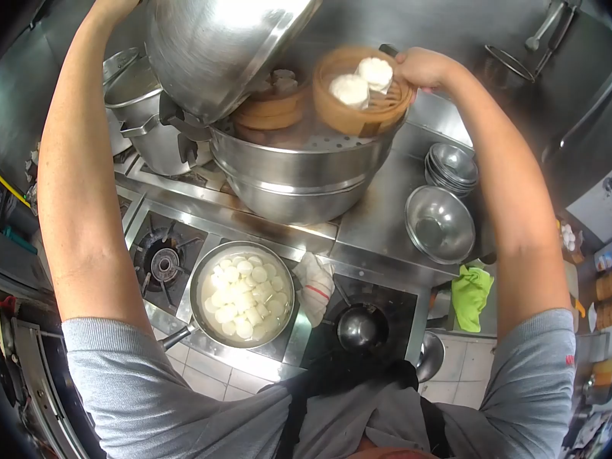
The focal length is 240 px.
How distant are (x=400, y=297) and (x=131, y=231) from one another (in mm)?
1007

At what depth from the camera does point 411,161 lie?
0.708m

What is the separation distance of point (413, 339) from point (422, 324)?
5.5 cm

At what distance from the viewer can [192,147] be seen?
1.328ft

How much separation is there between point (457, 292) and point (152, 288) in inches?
38.19

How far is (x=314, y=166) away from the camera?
1.479 ft

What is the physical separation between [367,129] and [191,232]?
0.663 metres

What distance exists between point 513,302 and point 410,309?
556mm

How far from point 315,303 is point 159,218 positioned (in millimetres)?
635

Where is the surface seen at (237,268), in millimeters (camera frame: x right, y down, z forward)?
(-197, 111, 652)

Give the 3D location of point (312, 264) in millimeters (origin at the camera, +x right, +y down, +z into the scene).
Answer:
(19, 104, 690)

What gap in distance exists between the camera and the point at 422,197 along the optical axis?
0.544m

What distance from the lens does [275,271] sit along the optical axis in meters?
0.654

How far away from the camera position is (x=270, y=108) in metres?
0.350

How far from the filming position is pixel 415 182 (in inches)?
27.04

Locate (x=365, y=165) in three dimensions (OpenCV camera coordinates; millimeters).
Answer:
(119, -129, 452)

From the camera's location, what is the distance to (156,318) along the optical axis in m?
0.628

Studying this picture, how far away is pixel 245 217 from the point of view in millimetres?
754
